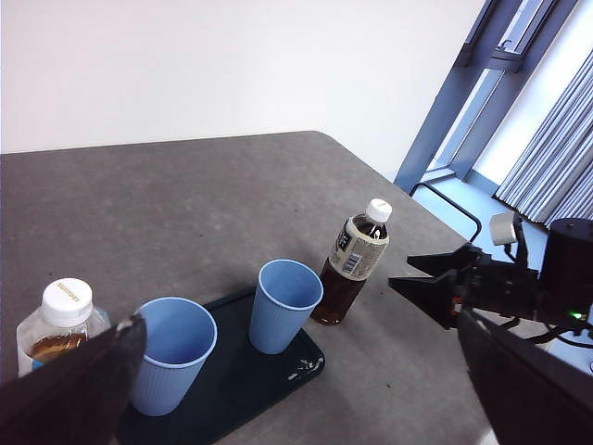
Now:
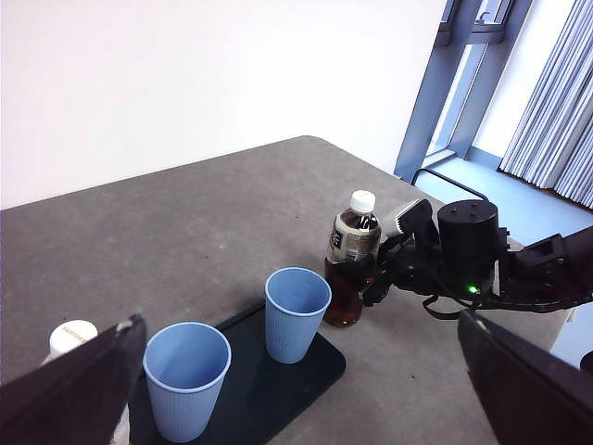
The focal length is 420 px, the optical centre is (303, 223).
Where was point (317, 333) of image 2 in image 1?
[301, 328]
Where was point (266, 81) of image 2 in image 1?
[286, 69]
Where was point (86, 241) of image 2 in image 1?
[82, 200]
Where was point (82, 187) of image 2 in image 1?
[86, 145]
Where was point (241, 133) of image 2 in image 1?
[252, 117]
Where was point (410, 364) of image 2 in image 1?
[387, 373]
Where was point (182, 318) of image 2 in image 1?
[169, 292]
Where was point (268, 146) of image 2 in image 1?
[276, 135]
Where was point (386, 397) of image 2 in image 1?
[360, 401]
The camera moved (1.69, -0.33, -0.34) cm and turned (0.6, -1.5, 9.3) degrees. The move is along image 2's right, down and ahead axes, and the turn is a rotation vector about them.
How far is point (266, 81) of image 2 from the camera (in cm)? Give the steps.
Same point in image 1: (286, 69)
Lens distortion: small
Without the rotation = (286, 69) rotated by (-0.6, 1.5, -9.3) degrees = (273, 78)
Disparity in x = 273 - 266 = 7 px, too small to triangulate
Depth ~ 102.5 cm
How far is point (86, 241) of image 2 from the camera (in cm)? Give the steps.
Same point in image 1: (82, 200)
Lens distortion: small
Without the rotation = (82, 200) rotated by (-0.6, 1.5, -9.3) degrees = (95, 239)
Disparity in x = 95 - 86 = 9 px, too small to triangulate
Depth ~ 69.2 cm
